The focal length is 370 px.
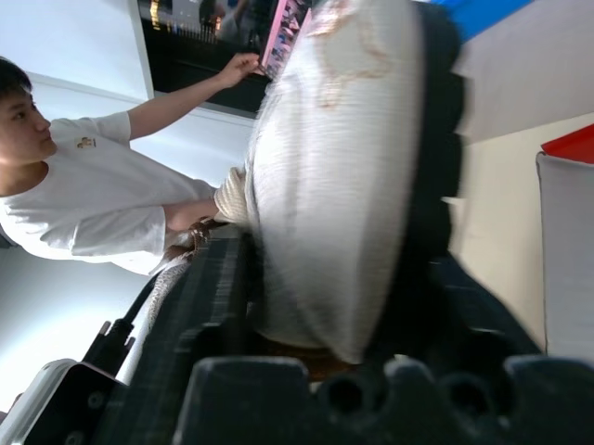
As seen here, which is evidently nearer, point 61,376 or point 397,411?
point 397,411

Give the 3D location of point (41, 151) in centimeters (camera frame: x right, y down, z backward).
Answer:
(-60.5, -16.8, -87.3)

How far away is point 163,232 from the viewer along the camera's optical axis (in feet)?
3.348

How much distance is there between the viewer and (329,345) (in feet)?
0.257

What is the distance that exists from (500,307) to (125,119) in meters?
1.166

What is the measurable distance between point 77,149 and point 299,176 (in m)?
1.064

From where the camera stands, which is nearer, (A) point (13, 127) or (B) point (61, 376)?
(B) point (61, 376)

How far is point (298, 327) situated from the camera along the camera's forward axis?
79 millimetres

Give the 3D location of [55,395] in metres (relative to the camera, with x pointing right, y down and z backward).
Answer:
(-0.101, 0.073, -0.153)

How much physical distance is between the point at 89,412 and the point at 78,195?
0.913m

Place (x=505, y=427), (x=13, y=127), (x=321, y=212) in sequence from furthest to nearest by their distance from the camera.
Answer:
(x=13, y=127), (x=321, y=212), (x=505, y=427)

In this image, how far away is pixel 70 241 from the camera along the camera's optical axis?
0.924m

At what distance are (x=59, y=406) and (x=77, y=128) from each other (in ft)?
3.303

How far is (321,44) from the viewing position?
7.4 centimetres

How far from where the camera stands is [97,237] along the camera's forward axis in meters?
0.955

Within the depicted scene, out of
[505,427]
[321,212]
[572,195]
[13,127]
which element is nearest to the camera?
[505,427]

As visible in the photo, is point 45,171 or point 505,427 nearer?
point 505,427

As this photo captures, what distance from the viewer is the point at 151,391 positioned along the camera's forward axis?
0.064 metres

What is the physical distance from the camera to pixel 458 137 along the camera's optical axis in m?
0.078

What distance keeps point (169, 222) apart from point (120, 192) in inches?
5.98

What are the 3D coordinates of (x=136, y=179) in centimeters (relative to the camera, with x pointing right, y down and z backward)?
(-43.6, -11.8, -102.1)

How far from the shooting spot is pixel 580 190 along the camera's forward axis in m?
0.151
